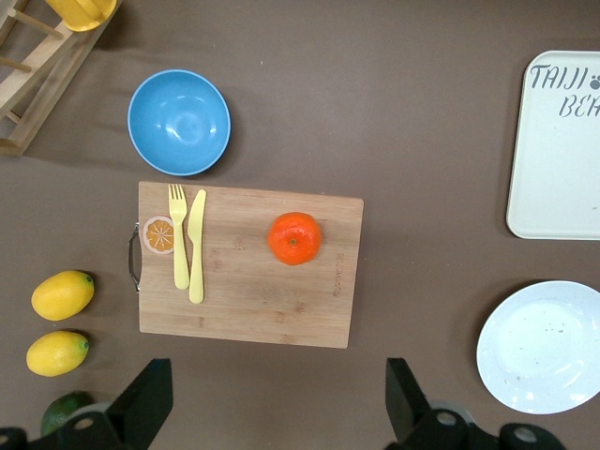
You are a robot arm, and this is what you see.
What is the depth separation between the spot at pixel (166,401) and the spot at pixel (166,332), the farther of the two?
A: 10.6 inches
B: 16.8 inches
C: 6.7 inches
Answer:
B: 16.8 inches
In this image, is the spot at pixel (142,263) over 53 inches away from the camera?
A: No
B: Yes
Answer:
A: No
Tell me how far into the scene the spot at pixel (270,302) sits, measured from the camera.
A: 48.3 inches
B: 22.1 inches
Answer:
B: 22.1 inches
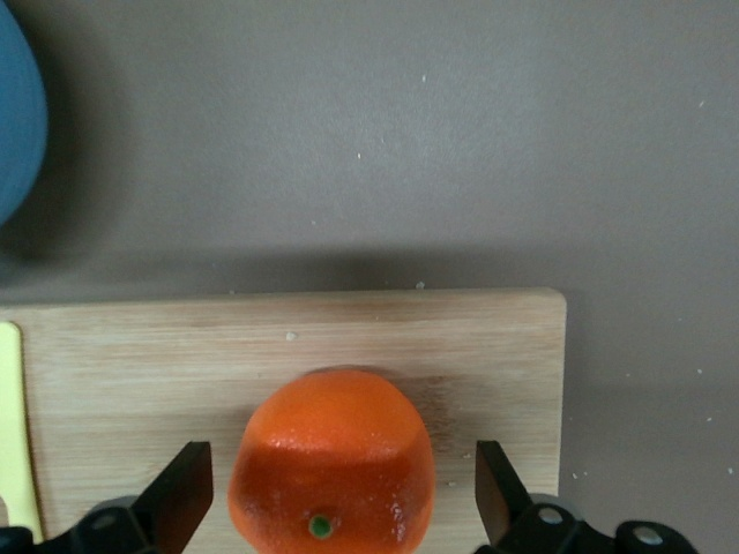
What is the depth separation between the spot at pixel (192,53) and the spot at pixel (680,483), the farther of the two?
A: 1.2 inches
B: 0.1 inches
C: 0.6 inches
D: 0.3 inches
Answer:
A: 1.2 inches
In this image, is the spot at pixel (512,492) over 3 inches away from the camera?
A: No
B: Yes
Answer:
B: Yes
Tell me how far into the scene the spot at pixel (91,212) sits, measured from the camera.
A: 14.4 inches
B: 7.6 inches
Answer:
B: 7.6 inches
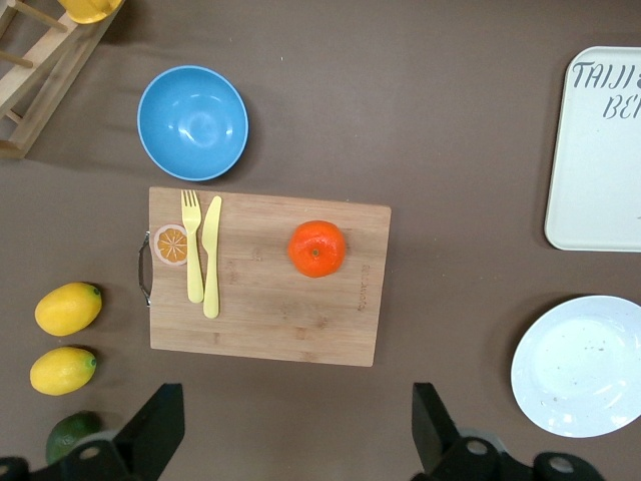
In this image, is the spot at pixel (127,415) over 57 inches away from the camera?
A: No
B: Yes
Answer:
A: No
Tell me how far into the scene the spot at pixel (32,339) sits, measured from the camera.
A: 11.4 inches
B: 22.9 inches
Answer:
B: 22.9 inches
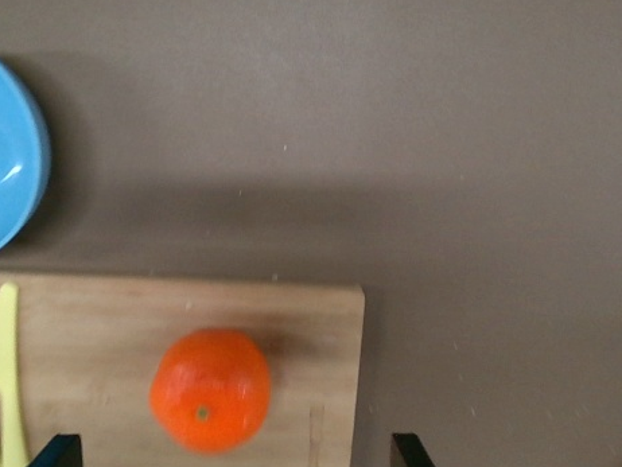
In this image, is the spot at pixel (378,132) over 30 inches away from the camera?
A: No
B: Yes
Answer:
A: No
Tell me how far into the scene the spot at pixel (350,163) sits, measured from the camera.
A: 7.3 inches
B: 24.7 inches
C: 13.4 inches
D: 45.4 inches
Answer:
C: 13.4 inches
